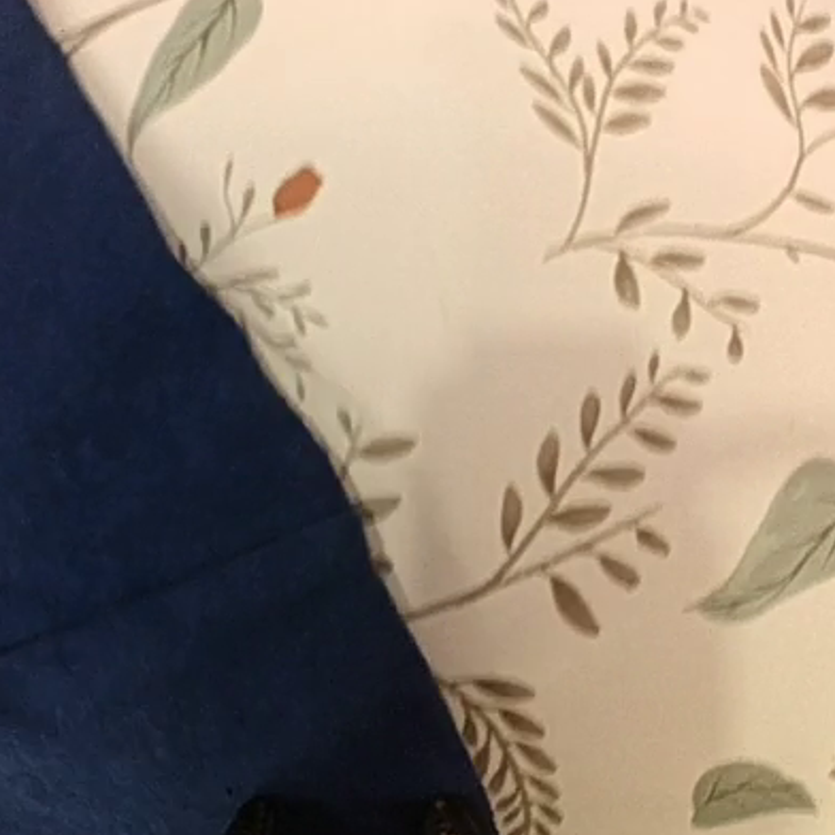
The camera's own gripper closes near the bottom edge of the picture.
How far left or right of the fingertips is the cloth @ <22, 595>, in m? Tell me briefly.
Something like 0.049 meters to the left.
Estimate how much forward motion is left before the fingertips draw level with the cloth @ <22, 595>. Give it in m. Tell me briefly.
0.019 meters.
Gripper-frame vertical error to the cloth @ <22, 595>, in m? Tell me briefly.
Nudge it 0.026 meters up.
